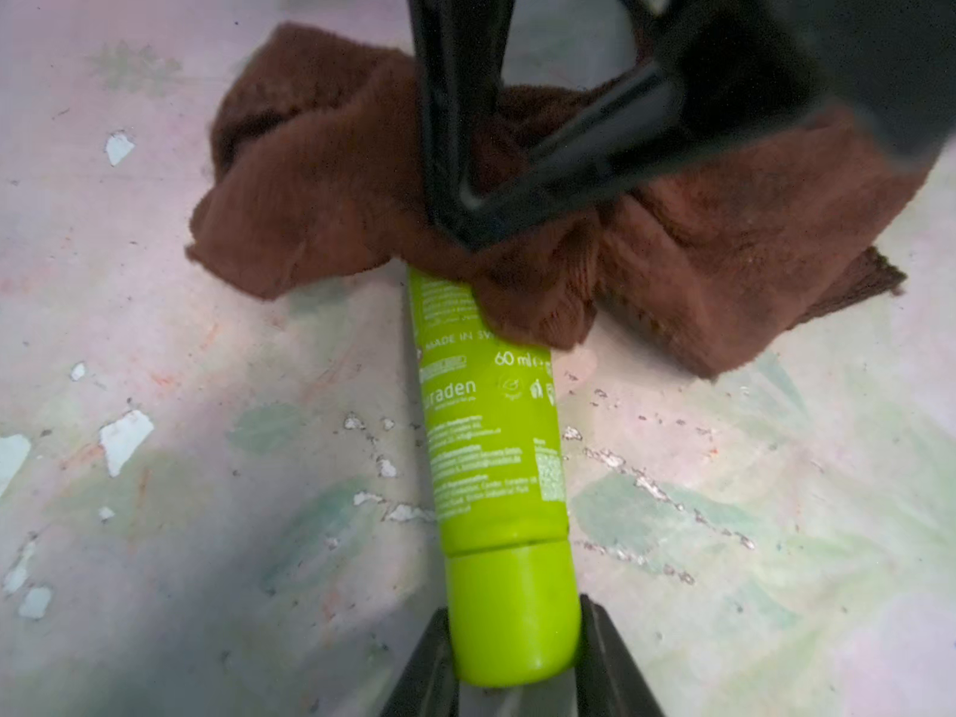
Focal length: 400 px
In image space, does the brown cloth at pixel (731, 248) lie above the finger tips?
yes

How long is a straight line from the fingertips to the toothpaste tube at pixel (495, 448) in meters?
0.038 metres

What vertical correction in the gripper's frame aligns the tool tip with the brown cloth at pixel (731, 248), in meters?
0.069 metres up

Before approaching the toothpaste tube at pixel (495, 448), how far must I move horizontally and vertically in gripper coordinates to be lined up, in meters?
0.005 metres to the left, 0.036 metres up

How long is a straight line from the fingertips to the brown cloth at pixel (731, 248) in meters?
0.101 metres

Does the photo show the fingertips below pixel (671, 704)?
no

